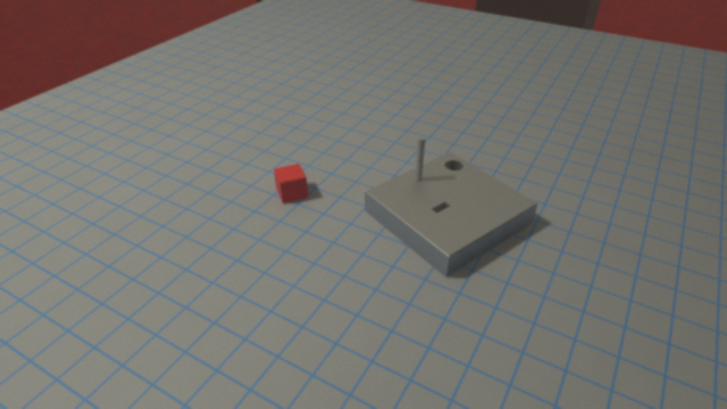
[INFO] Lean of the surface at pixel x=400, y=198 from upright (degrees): 90 degrees
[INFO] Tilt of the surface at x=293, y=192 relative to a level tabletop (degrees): 90 degrees
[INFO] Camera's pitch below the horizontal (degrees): 38 degrees
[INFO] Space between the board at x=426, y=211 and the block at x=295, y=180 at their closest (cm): 4cm
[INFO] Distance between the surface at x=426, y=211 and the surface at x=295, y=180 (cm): 10cm
